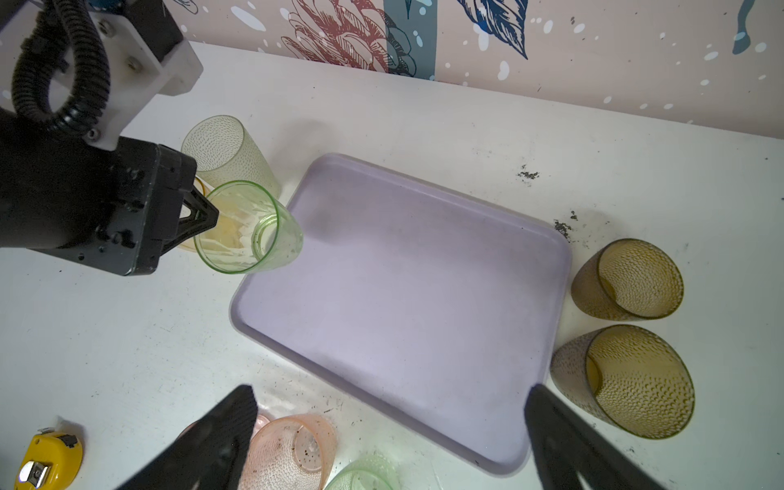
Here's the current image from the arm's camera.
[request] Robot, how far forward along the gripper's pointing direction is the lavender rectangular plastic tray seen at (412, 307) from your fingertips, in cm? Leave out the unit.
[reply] 21.1
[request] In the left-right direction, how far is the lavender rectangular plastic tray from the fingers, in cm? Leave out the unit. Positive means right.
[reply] 3.0
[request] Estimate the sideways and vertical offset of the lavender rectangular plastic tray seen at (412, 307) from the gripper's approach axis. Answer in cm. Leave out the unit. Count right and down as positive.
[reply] (3.0, 13.8)
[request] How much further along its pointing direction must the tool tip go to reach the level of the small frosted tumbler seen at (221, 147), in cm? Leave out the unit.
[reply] 32.4
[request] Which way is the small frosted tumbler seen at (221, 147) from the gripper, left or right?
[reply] left
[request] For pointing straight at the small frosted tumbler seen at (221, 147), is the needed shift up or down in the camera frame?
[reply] up
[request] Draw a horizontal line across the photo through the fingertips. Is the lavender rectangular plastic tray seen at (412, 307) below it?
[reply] no
